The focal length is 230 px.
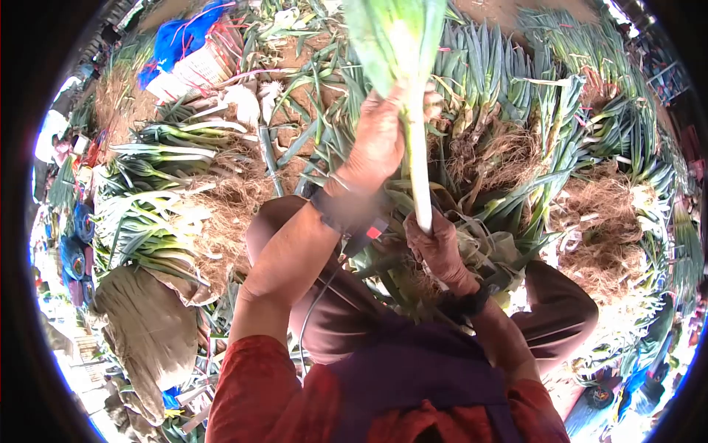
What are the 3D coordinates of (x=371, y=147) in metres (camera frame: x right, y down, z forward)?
(-0.004, -0.085, 0.246)

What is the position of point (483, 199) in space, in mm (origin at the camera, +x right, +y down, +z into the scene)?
(333, -70, 632)

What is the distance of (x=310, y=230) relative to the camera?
25.7cm

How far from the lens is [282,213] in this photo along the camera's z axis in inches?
12.73

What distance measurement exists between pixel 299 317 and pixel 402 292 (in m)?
0.305

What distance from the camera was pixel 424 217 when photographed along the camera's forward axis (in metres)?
0.330

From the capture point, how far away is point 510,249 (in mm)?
549

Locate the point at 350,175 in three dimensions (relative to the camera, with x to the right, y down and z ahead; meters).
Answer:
(-0.027, -0.055, 0.257)

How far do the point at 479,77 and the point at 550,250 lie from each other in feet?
2.584

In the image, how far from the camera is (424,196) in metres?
0.315

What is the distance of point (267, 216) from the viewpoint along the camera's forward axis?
0.326 meters

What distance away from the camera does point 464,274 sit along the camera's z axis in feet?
1.074

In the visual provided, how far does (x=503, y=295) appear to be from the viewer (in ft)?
1.728

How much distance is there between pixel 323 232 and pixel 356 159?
0.303ft

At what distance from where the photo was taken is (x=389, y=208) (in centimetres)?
60.4

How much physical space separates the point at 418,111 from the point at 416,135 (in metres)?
0.032
